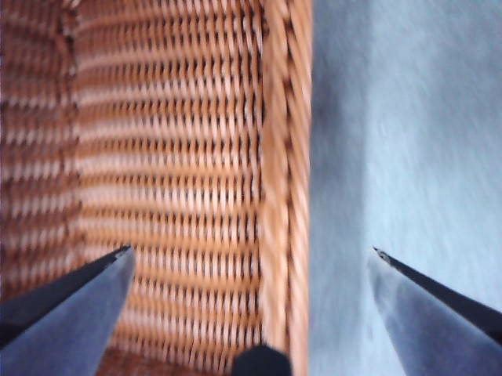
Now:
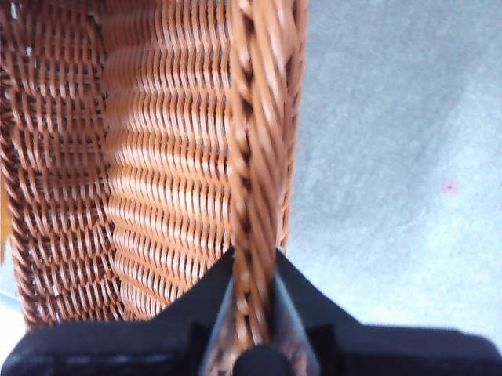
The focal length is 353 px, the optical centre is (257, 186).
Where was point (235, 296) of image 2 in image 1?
on the gripper
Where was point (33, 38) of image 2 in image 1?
out of view
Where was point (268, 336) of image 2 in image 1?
on the gripper
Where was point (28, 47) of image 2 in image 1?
out of view
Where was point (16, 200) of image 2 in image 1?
out of view
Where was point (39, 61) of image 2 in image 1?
out of view
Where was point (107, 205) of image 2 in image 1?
out of view
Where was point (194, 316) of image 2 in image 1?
on the gripper
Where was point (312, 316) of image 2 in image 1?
on the gripper
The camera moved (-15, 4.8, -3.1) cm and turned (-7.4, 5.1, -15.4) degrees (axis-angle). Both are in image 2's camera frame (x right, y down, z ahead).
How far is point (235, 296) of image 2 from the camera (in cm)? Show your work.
Same point in image 1: it moves with the camera, so can't triangulate
Depth ≈ 9.2 cm
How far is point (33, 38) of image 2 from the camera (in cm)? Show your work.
Same point in image 1: out of view, so can't triangulate
Depth ≈ 21.8 cm
